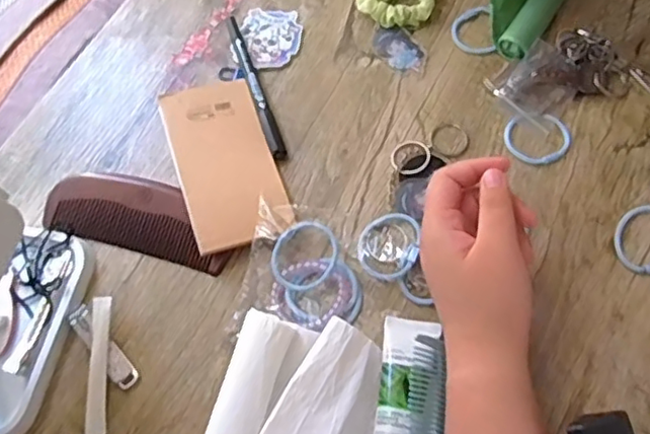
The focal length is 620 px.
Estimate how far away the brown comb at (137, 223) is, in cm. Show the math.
Opposite edges: (47, 198), (231, 251)
Actual span across the line of sight ≈ 14.2 cm
Span in pixels = √((231 − 47)² + (251 − 198)²) = 191 px
Depth = focal length × actual span / span in pixels = 620 × 14.2 / 191 = 46.1 cm
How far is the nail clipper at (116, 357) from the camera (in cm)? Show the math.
Opposite edges: (76, 309), (131, 387)
Actual span across the line of sight ≈ 6.5 cm
Span in pixels = √((131 − 76)² + (387 − 309)²) = 95 px
Depth = focal length × actual span / span in pixels = 620 × 6.5 / 95 = 42.4 cm
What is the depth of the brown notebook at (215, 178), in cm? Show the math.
Opposite edges: (202, 85), (248, 244)
Actual span across the line of sight ≈ 12.3 cm
Span in pixels = √((248 − 202)² + (244 − 85)²) = 166 px
Depth = focal length × actual span / span in pixels = 620 × 12.3 / 166 = 45.9 cm
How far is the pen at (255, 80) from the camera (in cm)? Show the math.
Opposite edges: (228, 19), (283, 160)
Actual span across the line of sight ≈ 12.2 cm
Span in pixels = √((283 − 228)² + (160 − 19)²) = 151 px
Depth = focal length × actual span / span in pixels = 620 × 12.2 / 151 = 50.1 cm
